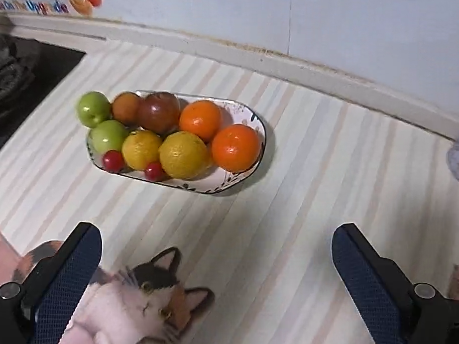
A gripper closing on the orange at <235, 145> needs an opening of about 5.9 cm.
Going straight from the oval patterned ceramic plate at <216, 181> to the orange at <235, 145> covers 5.7 cm.
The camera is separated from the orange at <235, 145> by 36.5 cm.
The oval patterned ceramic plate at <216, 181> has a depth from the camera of 39.1 cm.
